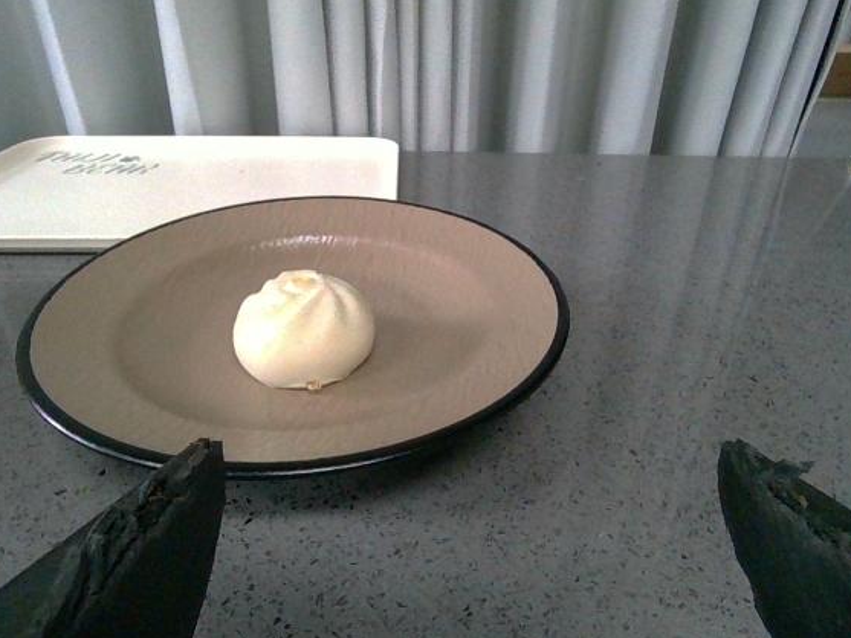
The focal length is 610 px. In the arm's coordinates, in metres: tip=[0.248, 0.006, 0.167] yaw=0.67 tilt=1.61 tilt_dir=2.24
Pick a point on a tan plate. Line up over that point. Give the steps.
Tan plate: at (127, 364)
Spot straight below the gripper: below the image
Error right in the image ≈ -0.127 m
Error up in the image ≈ 0.135 m
Image right, in the arm's axes = (cos(yaw), sin(yaw)) = (cos(0.67), sin(0.67)) = (0.784, 0.621)
Image up, in the arm's axes = (-sin(yaw), cos(yaw)) = (-0.621, 0.784)
Move = error right * image right + error up * image up = -0.127 * (0.784, 0.621) + 0.135 * (-0.621, 0.784) = (-0.183, 0.027) m
Goal = tip + move = (0.248, 0.006) + (-0.183, 0.027) = (0.065, 0.033) m
Length of the move = sqrt((-0.183)^2 + 0.027^2) = 0.185 m
Lined up to begin with (within 0.02 m)? 0.185 >= 0.02, so no
